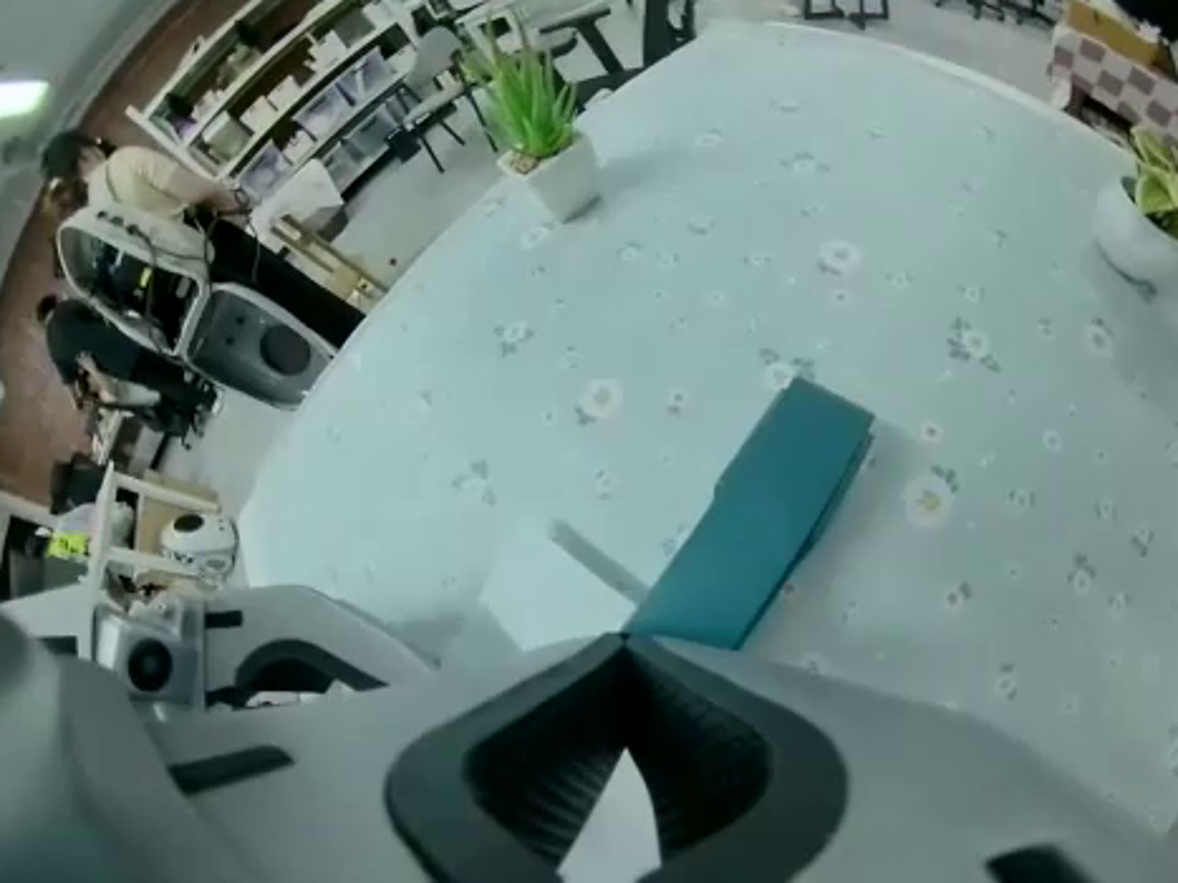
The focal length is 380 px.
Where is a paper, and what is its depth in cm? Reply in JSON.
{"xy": [533, 586], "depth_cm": 16.3}
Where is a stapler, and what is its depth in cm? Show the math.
Location: (765, 510)
Opposite edges: (712, 498), (803, 557)
Size in the image = sqrt((803 - 712)^2 + (557 - 498)^2) = 108 px
Physical size: about 3.2 cm
Distance from the camera = focal length * physical size / size in the image = 380 * 3.2 / 108 = 11.3 cm
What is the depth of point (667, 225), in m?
0.210
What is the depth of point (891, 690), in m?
0.110
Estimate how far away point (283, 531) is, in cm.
24.0
